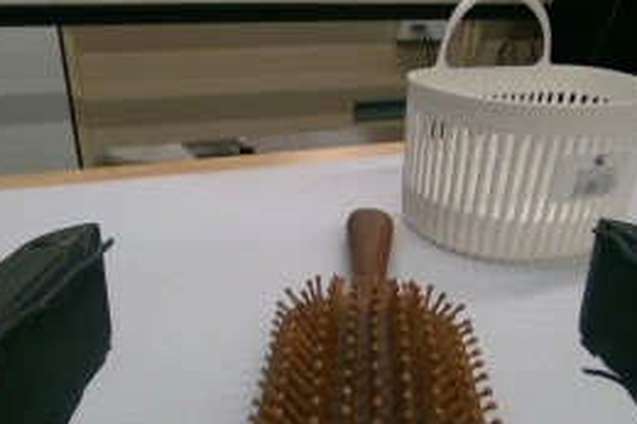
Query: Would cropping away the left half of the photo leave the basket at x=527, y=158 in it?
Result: yes
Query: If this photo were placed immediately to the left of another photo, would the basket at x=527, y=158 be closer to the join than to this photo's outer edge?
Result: yes
